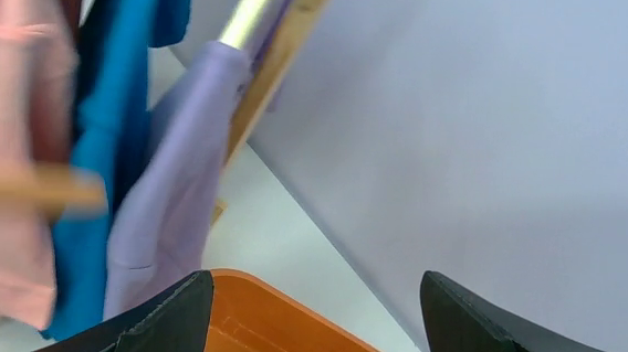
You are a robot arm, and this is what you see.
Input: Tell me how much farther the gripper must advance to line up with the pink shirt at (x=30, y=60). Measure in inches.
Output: 3.9 in
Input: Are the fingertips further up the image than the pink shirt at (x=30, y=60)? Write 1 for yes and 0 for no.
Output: 0
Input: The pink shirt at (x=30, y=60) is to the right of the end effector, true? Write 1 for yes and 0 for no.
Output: 0
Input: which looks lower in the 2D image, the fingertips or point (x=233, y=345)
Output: point (x=233, y=345)
